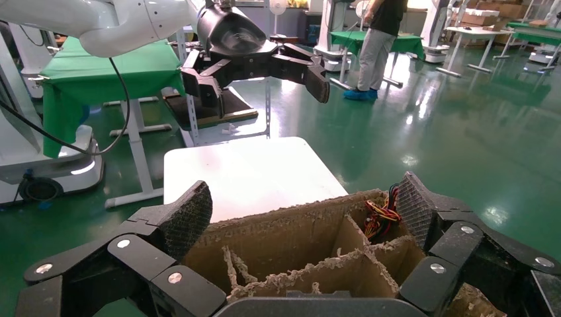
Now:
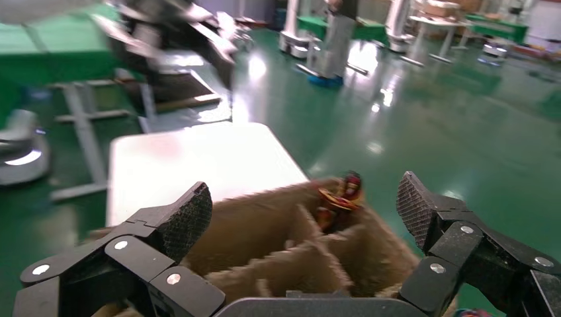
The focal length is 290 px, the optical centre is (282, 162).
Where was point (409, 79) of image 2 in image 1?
[445, 90]
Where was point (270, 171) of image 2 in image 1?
[310, 183]
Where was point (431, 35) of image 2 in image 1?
[468, 44]
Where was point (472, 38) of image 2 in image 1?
[515, 46]
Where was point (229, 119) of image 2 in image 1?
[267, 133]
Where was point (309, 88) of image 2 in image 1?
[342, 101]
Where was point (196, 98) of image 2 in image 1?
[234, 113]
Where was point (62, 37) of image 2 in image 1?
[121, 61]
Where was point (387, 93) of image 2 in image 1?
[422, 105]
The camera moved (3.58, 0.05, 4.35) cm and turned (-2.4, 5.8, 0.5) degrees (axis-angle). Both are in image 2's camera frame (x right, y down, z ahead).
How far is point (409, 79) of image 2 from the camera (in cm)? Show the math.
In image 1: (445, 90)
Lens distortion: small
Corrected for the turn = (445, 90) rotated by (2.4, -5.8, -0.5) degrees = (409, 80)
Disparity in y = 80 - 79 = 1 px, too small to triangulate
Estimated depth ≈ 421.8 cm
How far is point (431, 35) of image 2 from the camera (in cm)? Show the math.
In image 1: (468, 44)
Lens distortion: small
Corrected for the turn = (468, 44) rotated by (2.4, -5.8, -0.5) degrees = (431, 35)
Disparity in x = 431 - 431 = 0 px, too small to triangulate
Estimated depth ≈ 700.4 cm
